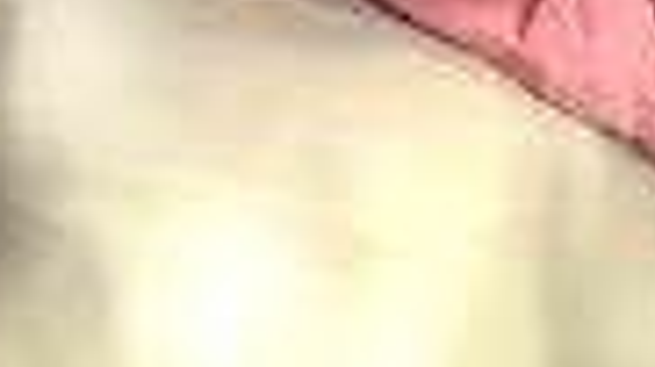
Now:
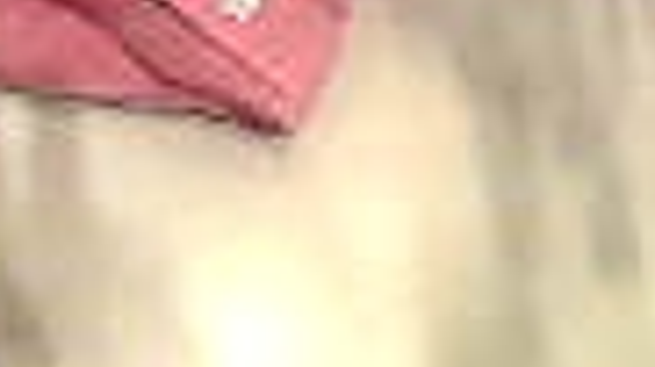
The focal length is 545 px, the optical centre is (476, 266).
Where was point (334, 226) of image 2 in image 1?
[565, 140]
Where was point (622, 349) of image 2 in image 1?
out of view
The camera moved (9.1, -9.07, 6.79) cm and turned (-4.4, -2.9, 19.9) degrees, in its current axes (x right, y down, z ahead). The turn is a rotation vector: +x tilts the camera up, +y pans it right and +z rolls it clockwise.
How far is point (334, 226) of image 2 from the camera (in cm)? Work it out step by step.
In image 1: (565, 140)
Lens distortion: small
Corrected for the turn = (565, 140) rotated by (4.4, 2.9, -19.9) degrees = (538, 66)
Shift in x = 538 - 334 = 204 px
Pixels from centre = 538 - 476 = 62 px
Depth = (focal length · move right - pixels from centre · move ahead) / shift = (545 · 9.1 - 62 · 6.79) / 204 = (4959.5 - 420.98) / 204 = 4538.52 / 204 = 22.2 cm
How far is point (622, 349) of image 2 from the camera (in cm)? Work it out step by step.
In image 1: out of view, so can't triangulate
Depth by eye ≈ 34.2 cm
